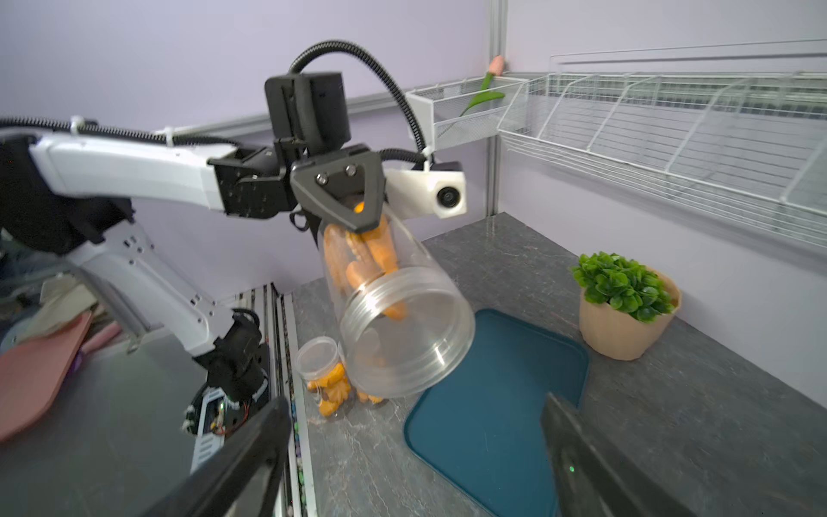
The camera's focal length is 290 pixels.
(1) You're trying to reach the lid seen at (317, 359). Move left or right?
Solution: From what I can see, left.
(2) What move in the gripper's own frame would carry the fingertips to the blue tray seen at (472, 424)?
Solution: 0.085 meters right, 0.335 meters down and 0.228 meters forward, gripper frame.
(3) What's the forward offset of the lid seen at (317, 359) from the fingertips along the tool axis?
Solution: Close to 0.256 meters.
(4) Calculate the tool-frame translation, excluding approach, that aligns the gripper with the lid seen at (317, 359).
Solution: Aligning the claw with the lid seen at (317, 359) in the gripper frame takes 0.150 meters left and 0.241 meters down.
